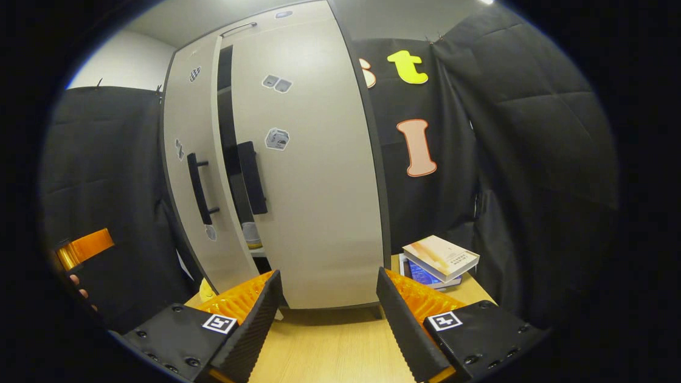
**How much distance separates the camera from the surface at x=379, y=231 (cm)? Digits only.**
36.2

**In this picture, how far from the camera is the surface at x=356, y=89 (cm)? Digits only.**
30.2

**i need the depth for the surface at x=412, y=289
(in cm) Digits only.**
10.6

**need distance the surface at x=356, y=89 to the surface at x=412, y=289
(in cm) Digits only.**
34.1

